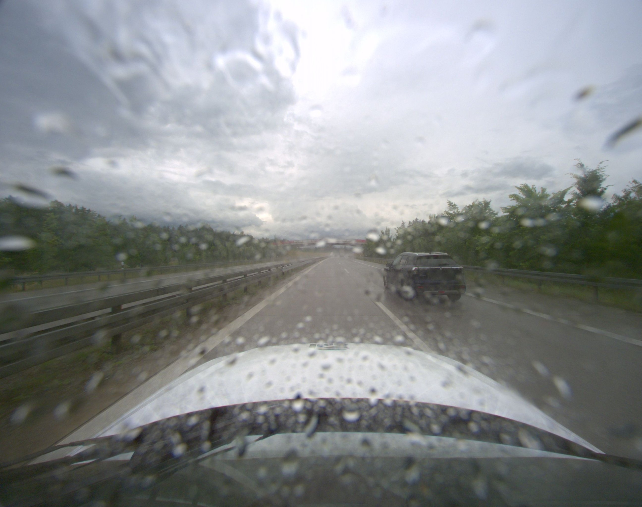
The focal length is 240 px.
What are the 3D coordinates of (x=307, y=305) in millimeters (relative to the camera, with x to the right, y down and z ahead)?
(-527, 1570, 7088)

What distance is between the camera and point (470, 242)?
18700 mm

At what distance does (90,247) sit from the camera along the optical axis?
19347 millimetres

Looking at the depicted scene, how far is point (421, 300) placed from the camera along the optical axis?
636 cm

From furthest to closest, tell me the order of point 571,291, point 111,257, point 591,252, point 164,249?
point 164,249, point 111,257, point 591,252, point 571,291

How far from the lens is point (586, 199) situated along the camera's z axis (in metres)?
10.9

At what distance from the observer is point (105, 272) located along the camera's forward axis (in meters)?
16.9

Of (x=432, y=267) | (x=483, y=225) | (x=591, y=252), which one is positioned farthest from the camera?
(x=483, y=225)

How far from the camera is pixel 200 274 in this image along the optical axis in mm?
5278

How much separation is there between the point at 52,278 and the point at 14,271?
98.0 inches

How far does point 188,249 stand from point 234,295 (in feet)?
93.5

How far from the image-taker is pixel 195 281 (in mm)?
5773

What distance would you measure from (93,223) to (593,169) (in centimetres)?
3302

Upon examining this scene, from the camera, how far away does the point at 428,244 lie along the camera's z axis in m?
28.4

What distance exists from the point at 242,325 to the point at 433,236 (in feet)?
84.7

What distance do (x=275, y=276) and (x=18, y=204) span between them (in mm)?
79061

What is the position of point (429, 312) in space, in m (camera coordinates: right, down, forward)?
(2.48, 1.43, 5.74)

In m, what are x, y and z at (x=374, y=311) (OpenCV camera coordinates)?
(1.26, 1.50, 6.12)

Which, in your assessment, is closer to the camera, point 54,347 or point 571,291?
point 54,347

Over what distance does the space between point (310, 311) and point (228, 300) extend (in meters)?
3.24

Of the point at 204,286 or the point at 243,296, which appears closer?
the point at 204,286

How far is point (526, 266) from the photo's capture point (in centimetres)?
1236

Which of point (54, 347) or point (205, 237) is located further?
point (205, 237)
